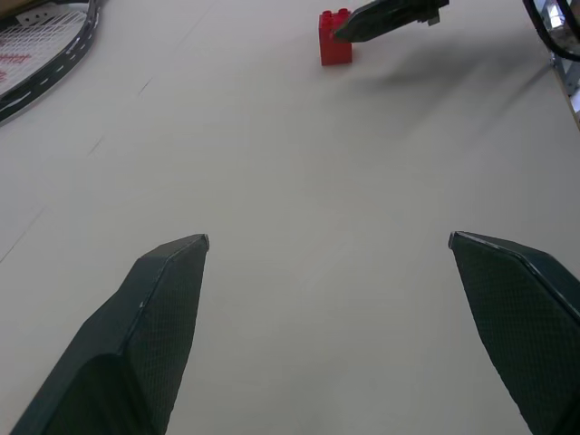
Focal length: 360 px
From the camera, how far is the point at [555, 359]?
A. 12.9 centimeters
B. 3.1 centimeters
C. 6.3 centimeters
C

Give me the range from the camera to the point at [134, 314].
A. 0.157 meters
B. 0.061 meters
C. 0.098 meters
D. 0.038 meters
B

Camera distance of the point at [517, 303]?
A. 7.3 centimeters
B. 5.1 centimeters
A

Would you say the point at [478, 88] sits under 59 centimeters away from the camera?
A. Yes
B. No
A

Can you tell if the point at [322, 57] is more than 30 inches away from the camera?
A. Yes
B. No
B

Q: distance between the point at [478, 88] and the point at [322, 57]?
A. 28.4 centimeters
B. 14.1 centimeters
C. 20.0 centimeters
B

